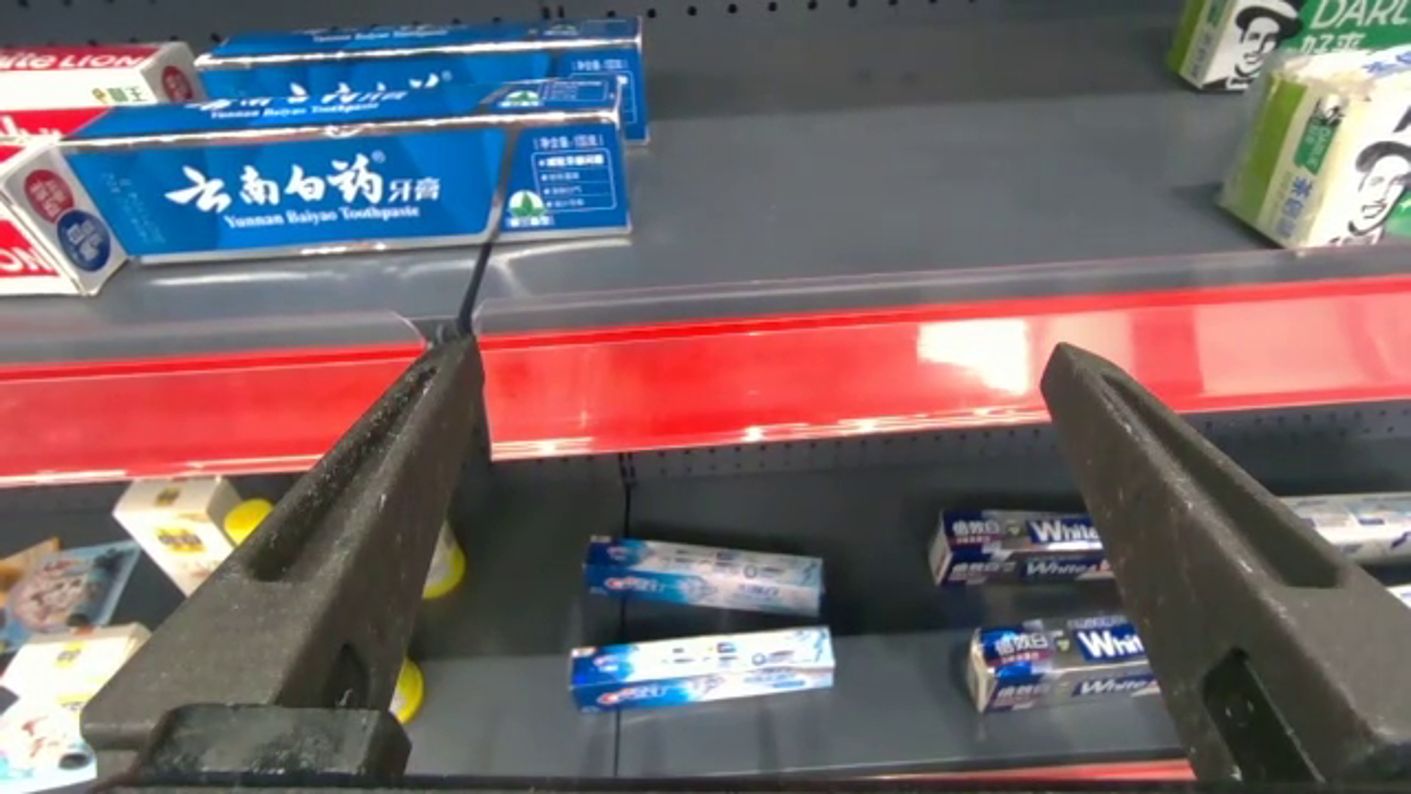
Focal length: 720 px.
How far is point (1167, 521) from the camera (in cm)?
9.5
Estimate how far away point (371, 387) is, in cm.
22.9
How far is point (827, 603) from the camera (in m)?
0.619
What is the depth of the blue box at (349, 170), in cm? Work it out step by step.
Physical size: about 18.2 cm
Opposite edges: (87, 188), (621, 153)
Apparent size = sqrt((621 - 87)^2 + (188 - 153)^2) = 535 px
Depth = focal length * physical size / apparent size = 720 * 18.2 / 535 = 24.5 cm
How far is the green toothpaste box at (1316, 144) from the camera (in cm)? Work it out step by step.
Physical size: about 5.8 cm
Opposite edges: (1316, 56), (1316, 245)
Apparent size = 245 - 56 = 189 px
Depth = focal length * physical size / apparent size = 720 * 5.8 / 189 = 22.1 cm
